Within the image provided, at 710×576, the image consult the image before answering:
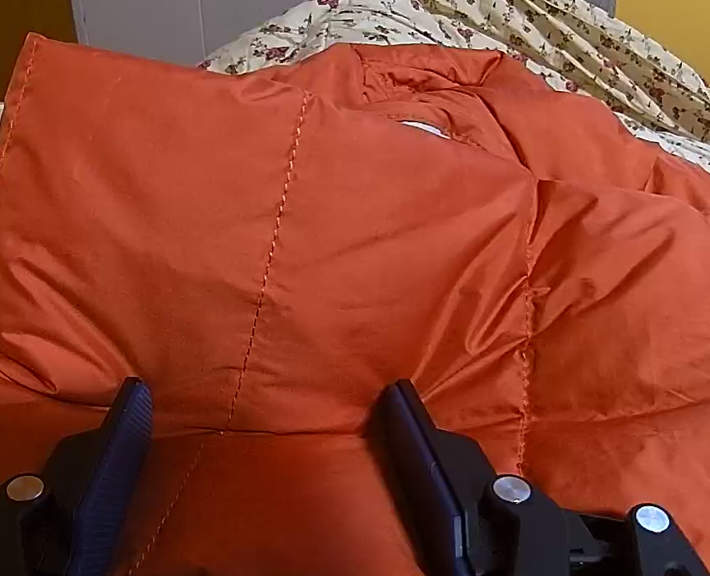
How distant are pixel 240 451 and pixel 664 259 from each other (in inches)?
4.37

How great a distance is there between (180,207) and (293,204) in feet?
0.077

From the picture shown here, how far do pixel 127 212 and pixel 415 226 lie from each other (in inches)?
2.40

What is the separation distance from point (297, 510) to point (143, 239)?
0.199 ft

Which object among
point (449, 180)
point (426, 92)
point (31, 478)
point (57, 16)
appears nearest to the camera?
point (31, 478)

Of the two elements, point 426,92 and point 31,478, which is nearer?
point 31,478

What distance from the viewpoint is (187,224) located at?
0.322ft

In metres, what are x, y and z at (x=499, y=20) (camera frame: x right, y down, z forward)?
(0.243, -0.413, 0.699)

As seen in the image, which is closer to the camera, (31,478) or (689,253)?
(31,478)

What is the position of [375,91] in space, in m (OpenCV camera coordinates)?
(0.009, -0.071, 0.175)

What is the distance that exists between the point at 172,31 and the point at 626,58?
1127 mm

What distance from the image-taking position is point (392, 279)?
0.107 metres

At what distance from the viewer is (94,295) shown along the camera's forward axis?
95 mm

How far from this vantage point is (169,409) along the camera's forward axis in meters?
0.099

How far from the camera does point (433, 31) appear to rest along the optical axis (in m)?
0.567

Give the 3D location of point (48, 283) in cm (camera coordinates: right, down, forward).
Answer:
(-6.4, -0.1, 9.4)

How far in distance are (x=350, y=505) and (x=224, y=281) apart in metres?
0.050

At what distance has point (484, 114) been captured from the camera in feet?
0.526

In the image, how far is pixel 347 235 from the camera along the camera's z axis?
0.346ft

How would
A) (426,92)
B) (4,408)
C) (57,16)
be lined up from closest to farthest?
(4,408) < (426,92) < (57,16)

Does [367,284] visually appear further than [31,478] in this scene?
Yes

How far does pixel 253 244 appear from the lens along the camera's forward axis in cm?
10.1

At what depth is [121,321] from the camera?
3.82 inches
